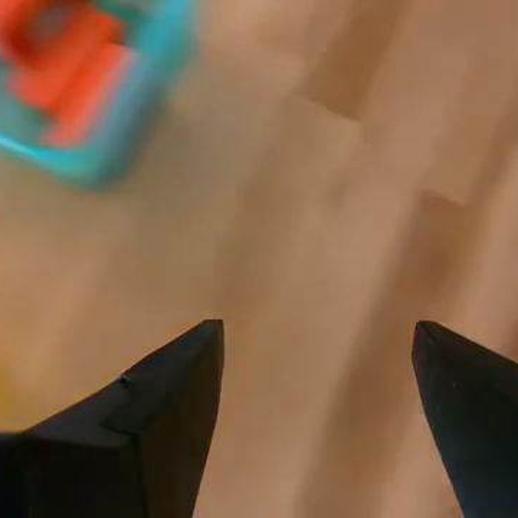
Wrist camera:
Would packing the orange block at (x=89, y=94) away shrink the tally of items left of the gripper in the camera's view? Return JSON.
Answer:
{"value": "yes"}
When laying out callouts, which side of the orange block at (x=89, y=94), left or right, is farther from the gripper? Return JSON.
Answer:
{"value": "left"}
